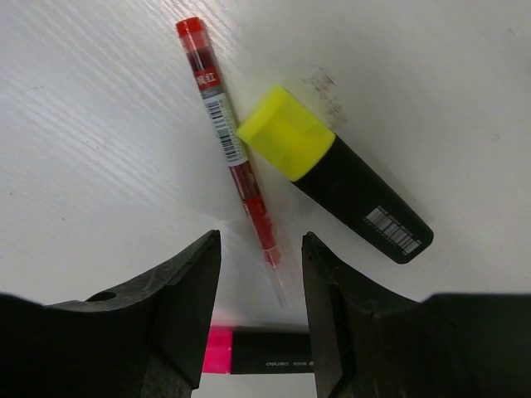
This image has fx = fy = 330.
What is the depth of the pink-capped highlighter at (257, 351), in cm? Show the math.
Physical size ≈ 2.5 cm
Endpoints: (257, 373), (259, 327)
Size in pixels = √((259 − 257)² + (373 − 327)²) = 46 px
Distance from the camera = focal length × physical size ÷ size in pixels = 330 × 2.5 ÷ 46 = 17.9 cm
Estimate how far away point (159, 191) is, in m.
0.152
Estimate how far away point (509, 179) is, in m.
0.154
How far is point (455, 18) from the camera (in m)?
0.125
